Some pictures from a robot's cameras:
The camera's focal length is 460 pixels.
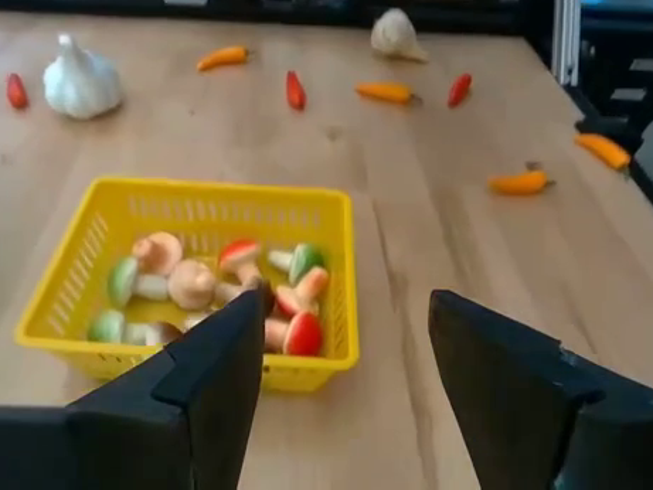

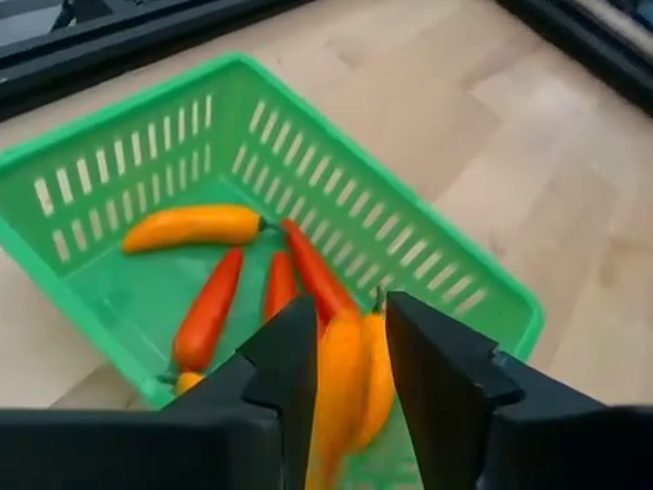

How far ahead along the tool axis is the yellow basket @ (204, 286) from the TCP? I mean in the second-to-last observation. 0.138 m
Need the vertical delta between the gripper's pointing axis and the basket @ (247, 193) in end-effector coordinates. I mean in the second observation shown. 0.004 m up
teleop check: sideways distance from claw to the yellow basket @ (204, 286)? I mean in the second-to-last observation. 0.068 m left
